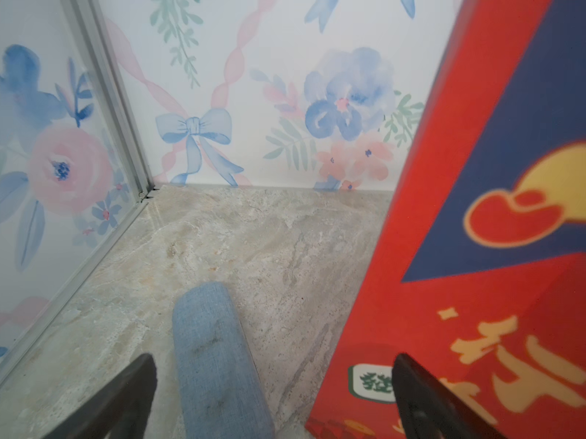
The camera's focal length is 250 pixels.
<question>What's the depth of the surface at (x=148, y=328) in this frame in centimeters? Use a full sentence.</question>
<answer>Looking through the camera, the surface at (x=148, y=328) is about 24.6 cm away.</answer>
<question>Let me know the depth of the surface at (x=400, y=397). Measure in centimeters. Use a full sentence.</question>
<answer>The depth of the surface at (x=400, y=397) is 8.9 cm.</answer>
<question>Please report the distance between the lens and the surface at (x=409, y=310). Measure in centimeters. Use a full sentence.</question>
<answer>The range from the camera to the surface at (x=409, y=310) is 9.4 cm.</answer>
